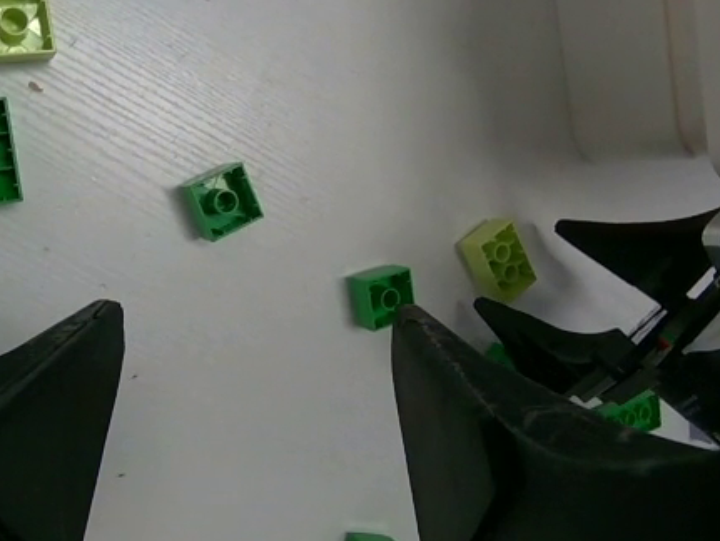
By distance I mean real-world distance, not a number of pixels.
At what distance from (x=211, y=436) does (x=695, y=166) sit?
17.42 inches

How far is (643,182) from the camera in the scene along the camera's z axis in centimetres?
53.2

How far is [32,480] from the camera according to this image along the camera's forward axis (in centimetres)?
9.3

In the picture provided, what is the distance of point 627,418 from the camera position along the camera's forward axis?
1.773 feet

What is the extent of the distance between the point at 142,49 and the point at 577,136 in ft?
1.023

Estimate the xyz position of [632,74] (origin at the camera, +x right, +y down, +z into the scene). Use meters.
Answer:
(0.172, -0.126, 0.435)

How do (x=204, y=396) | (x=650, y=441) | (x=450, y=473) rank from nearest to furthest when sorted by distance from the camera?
(x=650, y=441)
(x=450, y=473)
(x=204, y=396)

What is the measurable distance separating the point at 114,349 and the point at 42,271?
201 mm

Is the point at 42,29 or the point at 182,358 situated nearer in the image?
the point at 42,29

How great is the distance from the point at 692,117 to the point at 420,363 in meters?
0.365

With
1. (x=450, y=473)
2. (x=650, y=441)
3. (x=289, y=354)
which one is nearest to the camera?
(x=650, y=441)

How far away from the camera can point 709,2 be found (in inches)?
11.88

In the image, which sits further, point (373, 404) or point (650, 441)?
point (373, 404)

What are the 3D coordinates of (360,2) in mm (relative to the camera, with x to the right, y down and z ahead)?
(0, -159, 384)

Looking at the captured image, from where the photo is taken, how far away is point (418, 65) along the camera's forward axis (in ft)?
1.349

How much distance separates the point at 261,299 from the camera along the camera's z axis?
1.229ft

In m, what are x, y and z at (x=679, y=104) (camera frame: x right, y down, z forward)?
(0.191, -0.101, 0.416)

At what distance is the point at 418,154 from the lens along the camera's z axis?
419 mm

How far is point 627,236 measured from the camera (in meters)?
0.422

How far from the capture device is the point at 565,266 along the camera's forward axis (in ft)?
1.635

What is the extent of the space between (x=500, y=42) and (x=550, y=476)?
0.421 m

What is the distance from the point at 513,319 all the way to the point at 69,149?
27.1 cm
